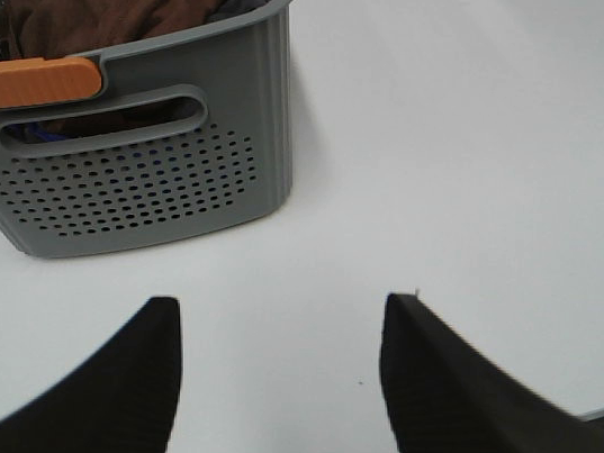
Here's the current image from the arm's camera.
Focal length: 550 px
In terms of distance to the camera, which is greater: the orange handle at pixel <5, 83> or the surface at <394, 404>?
the orange handle at pixel <5, 83>
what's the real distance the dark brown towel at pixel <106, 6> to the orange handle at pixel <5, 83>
15.4 cm
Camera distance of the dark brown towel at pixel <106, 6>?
40.4 cm
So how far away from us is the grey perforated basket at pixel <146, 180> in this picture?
37.3 cm
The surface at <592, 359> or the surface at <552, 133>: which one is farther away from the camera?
the surface at <552, 133>
